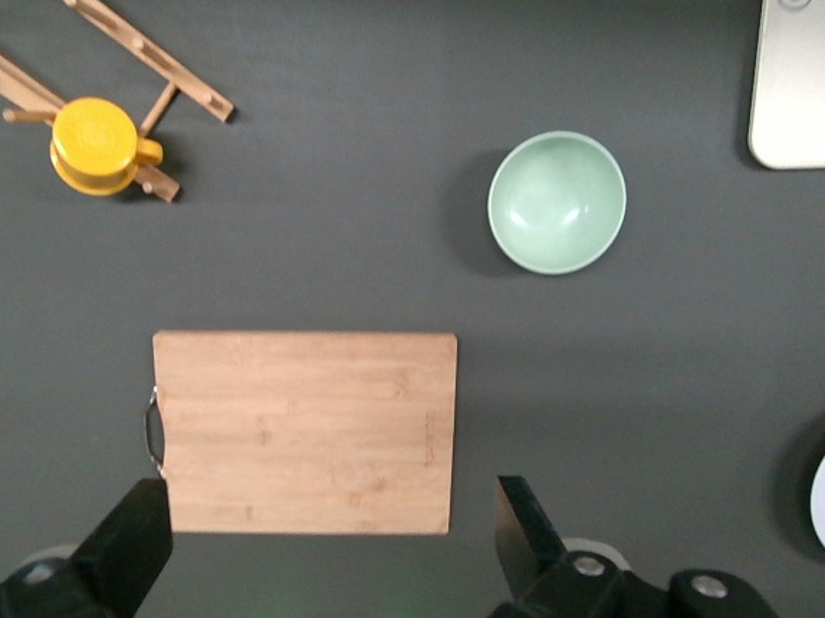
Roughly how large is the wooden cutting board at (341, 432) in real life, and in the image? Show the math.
Real size ~ 32.1 cm
Edge pixels: (165, 431), (452, 434)
Apparent size = sqrt((452 - 165)**2 + (434 - 431)**2) = 287 px
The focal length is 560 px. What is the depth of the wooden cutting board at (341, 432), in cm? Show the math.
Depth = focal length * real size / apparent size = 560 * 32.1 / 287 = 62.6 cm
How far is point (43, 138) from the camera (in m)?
0.571
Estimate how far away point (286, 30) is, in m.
0.554
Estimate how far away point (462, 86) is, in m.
0.565
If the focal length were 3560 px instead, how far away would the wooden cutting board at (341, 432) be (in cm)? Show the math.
Depth = focal length * real size / apparent size = 3560 * 32.1 / 287 = 398.2 cm
